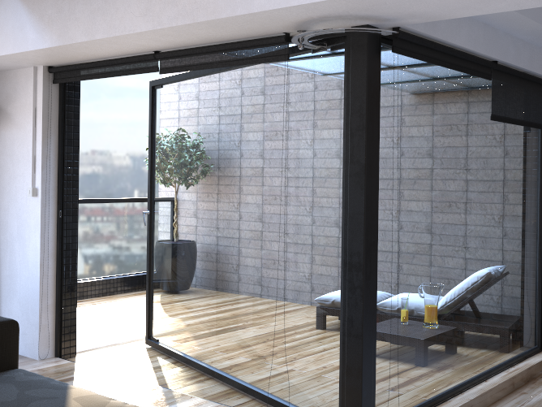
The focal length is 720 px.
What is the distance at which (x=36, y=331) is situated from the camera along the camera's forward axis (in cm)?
511

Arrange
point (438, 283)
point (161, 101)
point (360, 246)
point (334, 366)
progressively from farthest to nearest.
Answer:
point (161, 101), point (438, 283), point (334, 366), point (360, 246)

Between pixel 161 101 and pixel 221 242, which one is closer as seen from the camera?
pixel 221 242

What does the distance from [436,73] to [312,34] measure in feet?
3.37

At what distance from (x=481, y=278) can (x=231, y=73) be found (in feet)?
6.87

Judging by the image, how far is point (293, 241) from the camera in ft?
13.2

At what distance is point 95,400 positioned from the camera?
119 inches

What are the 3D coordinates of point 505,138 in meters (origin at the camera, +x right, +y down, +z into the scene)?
(1.62, -0.45, 4.92)

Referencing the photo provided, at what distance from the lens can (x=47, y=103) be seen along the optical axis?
506 centimetres

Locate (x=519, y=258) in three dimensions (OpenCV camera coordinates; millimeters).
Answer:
(1806, 400, 5193)

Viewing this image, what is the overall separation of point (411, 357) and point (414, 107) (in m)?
1.37

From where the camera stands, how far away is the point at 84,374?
15.6 feet

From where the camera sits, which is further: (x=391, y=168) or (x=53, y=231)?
(x=53, y=231)

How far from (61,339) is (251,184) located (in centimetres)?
194

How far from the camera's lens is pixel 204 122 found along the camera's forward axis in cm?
490

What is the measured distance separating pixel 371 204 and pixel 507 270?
1952mm

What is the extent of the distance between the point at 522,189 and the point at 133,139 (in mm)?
39379

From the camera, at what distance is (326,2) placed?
3041 mm

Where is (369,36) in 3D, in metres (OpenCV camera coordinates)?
(0.48, -0.81, 3.46)

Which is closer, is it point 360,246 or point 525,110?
point 360,246

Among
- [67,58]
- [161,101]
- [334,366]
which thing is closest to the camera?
[334,366]

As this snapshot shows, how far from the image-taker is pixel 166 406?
4117 millimetres

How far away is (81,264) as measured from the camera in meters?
7.85
